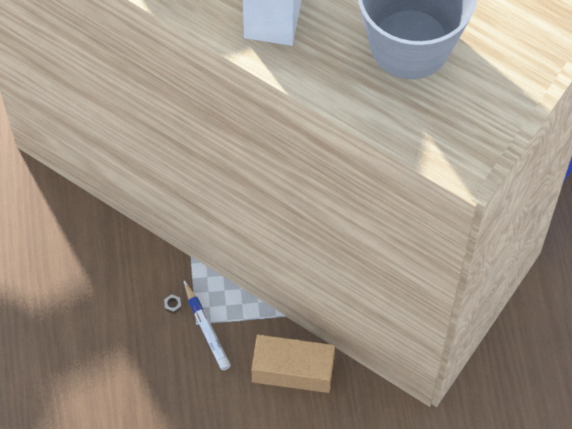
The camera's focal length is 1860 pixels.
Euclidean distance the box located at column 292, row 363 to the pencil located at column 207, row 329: 0.3 feet
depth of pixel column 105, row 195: 6.3 feet
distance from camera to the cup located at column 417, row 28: 4.8 feet
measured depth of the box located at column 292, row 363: 5.9 feet
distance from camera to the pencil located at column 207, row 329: 6.1 feet
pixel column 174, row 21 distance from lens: 4.9 feet
